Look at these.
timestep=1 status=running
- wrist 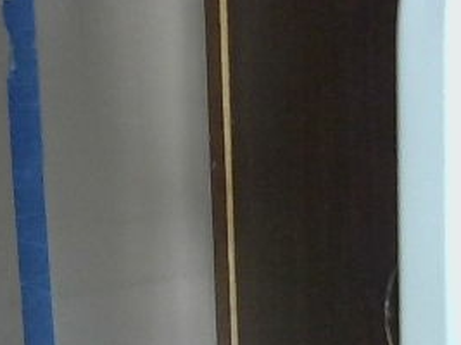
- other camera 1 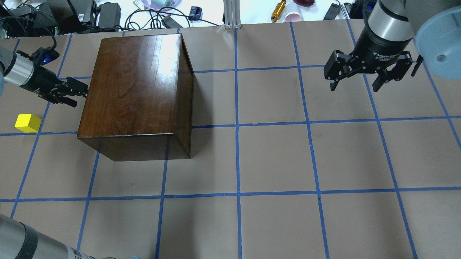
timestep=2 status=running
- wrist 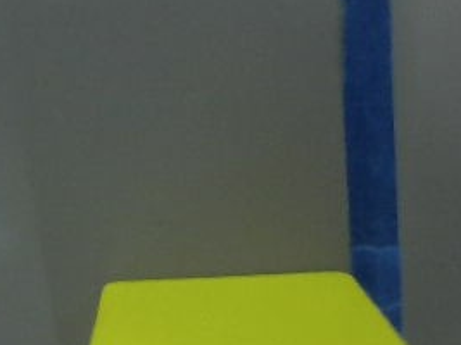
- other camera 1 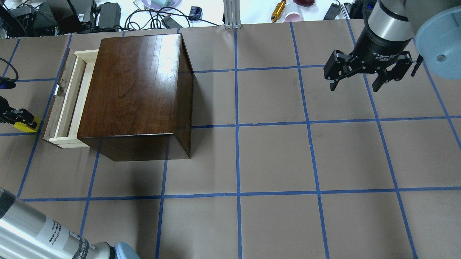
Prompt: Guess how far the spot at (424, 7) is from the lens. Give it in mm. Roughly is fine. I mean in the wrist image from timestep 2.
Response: ~159 mm

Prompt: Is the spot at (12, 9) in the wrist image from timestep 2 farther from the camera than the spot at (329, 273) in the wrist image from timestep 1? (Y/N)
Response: N

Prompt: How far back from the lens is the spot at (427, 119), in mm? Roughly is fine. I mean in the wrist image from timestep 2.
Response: ~162 mm

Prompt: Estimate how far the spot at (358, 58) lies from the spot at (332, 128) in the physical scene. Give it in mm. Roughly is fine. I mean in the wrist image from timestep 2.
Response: ~15 mm

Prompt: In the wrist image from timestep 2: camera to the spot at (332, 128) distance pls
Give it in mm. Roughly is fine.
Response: ~161 mm

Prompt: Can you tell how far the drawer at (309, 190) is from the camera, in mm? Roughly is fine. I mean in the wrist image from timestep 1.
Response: ~224 mm

